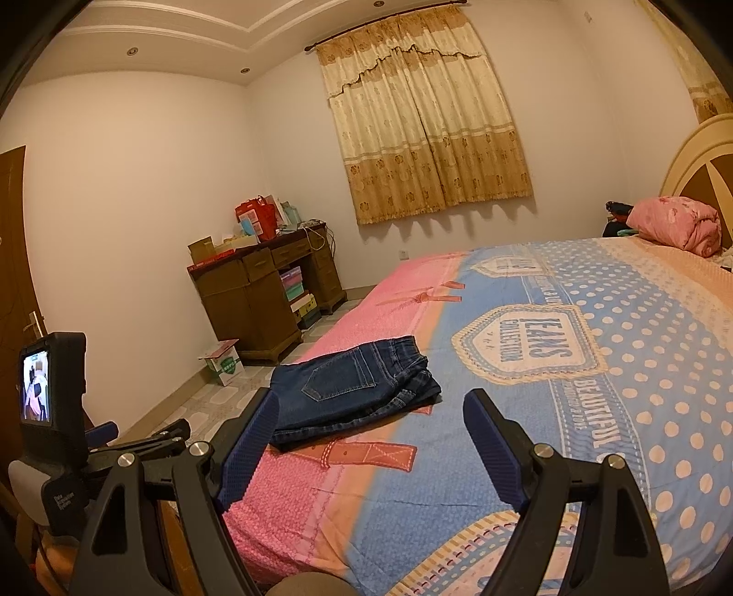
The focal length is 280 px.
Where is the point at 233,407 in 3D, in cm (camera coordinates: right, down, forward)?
(-74.9, 51.0, 136.0)

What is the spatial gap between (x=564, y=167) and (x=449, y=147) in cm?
93.6

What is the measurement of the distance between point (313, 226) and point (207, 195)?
0.943 m

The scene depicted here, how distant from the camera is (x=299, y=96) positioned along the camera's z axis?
1.985 metres

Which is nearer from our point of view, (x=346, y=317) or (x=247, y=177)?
(x=346, y=317)

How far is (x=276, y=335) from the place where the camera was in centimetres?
177.4

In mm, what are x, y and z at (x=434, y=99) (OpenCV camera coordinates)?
(501, -1641, 1639)

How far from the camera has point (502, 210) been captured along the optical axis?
1.904 meters

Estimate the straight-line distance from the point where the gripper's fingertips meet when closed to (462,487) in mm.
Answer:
251

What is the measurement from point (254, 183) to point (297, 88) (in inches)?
41.04

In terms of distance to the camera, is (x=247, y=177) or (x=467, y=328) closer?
(x=467, y=328)

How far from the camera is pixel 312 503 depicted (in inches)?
12.06

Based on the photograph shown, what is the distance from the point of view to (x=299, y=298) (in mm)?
2142

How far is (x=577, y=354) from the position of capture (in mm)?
437

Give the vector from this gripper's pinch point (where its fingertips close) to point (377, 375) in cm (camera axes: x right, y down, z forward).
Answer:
(1.3, 7.0, 35.4)

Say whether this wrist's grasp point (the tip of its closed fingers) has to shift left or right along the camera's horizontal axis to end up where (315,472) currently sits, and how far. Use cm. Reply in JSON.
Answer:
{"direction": "left", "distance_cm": 7.8}

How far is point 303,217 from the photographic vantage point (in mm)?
2480

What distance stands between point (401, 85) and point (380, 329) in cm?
209.1

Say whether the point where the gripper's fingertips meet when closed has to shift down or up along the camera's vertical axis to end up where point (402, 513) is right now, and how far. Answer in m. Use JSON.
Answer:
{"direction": "down", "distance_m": 0.196}

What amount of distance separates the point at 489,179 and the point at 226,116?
94.12 inches

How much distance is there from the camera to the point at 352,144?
2.011 m

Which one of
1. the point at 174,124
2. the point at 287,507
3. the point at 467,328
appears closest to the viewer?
the point at 287,507

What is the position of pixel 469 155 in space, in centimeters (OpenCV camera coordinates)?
(74.9, -118.5, 175.6)

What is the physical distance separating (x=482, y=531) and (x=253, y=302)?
1659mm

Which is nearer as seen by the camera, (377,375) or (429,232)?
(377,375)

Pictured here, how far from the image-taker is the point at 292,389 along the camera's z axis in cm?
50.8

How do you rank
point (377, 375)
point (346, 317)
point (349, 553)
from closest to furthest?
point (349, 553), point (377, 375), point (346, 317)
